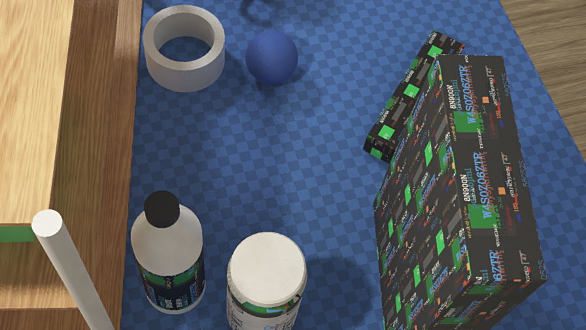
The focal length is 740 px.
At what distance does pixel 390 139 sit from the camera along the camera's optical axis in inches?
34.85

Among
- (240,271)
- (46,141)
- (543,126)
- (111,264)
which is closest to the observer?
(46,141)

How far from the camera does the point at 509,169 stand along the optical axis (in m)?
0.574

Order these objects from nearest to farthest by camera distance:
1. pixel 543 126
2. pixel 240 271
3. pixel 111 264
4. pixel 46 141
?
pixel 46 141 < pixel 240 271 < pixel 111 264 < pixel 543 126

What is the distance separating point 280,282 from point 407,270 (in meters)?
0.126

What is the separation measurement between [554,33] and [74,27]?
1.771 m

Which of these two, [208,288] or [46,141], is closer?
[46,141]

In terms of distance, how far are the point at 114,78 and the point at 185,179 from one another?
0.167m

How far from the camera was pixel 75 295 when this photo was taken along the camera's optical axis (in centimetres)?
56.0

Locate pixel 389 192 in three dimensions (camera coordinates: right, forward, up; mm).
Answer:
(103, 794, -29)

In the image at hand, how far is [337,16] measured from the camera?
3.323 ft

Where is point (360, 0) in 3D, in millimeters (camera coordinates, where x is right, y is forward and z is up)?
(93, 1029, 227)

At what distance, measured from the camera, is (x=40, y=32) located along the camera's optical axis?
20.73 inches

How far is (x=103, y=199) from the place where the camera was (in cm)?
85.2

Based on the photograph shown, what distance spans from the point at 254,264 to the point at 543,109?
48.9cm

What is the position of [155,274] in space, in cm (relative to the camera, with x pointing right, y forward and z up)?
(-12.9, 69.3, -10.2)

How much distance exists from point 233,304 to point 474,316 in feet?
0.766

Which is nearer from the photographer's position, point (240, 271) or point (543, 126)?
point (240, 271)

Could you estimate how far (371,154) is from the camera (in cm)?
91.6

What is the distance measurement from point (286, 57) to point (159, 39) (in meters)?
0.172

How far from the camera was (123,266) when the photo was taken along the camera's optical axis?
81.7cm

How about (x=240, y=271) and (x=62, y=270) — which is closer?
(x=62, y=270)

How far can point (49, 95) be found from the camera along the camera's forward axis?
50.3 cm
